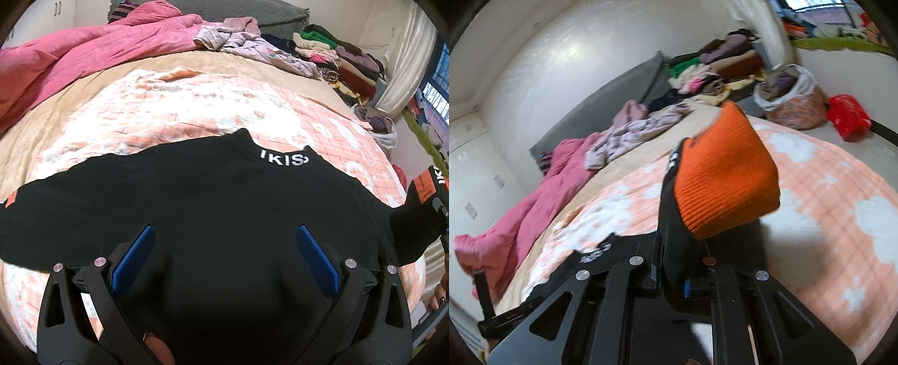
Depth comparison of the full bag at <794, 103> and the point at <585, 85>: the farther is the point at <585, 85>.
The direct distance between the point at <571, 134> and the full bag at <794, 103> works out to 2293 mm.
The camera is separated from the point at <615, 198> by 522 mm.
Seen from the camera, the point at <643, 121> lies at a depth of 1034 mm.
